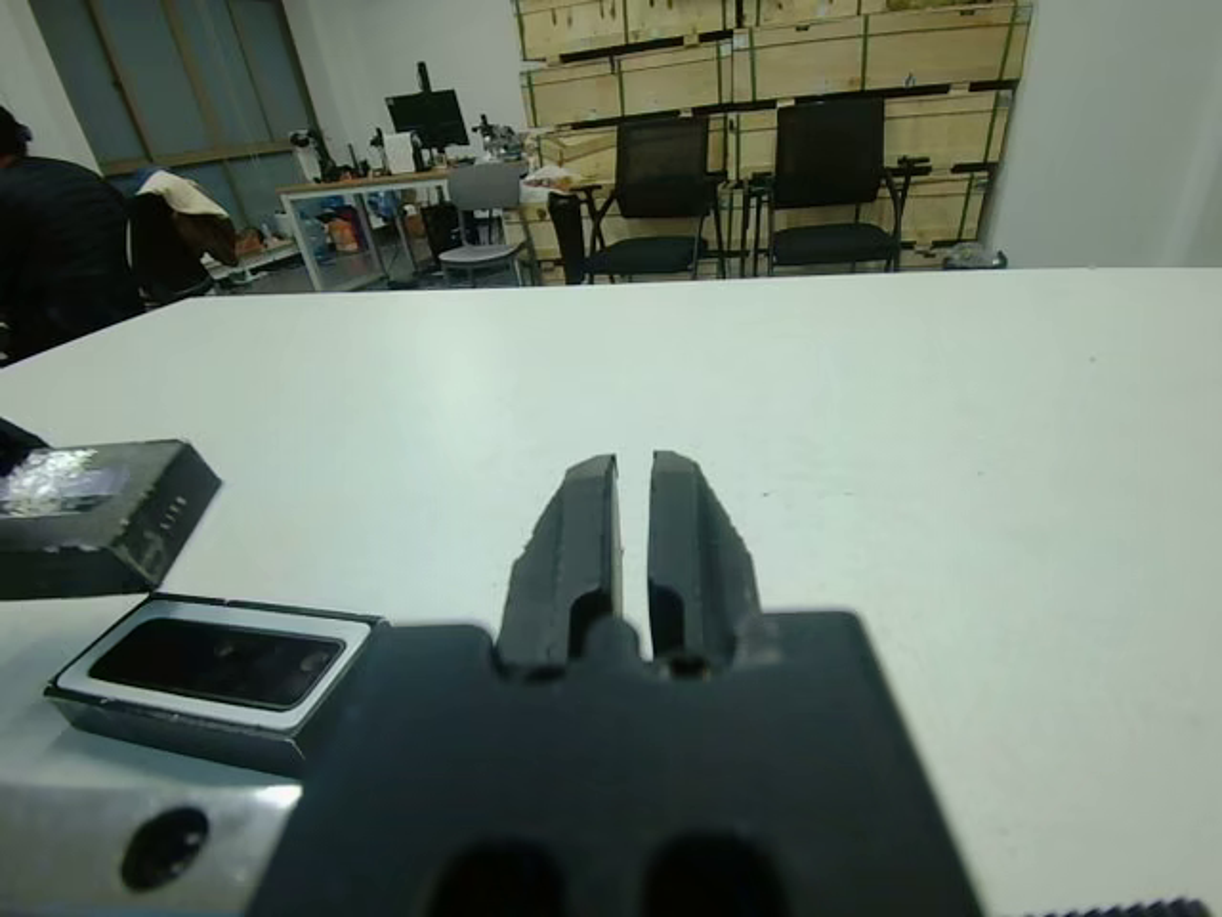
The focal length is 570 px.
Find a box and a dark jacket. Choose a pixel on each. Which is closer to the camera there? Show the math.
Box: at (111, 692), depth: about 17.7 cm
Dark jacket: at (65, 277), depth: about 166.9 cm
Comparison: 17.7 < 166.9
Closer: box
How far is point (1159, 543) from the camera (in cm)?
22.1
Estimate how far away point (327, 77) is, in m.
4.327
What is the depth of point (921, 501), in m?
0.258
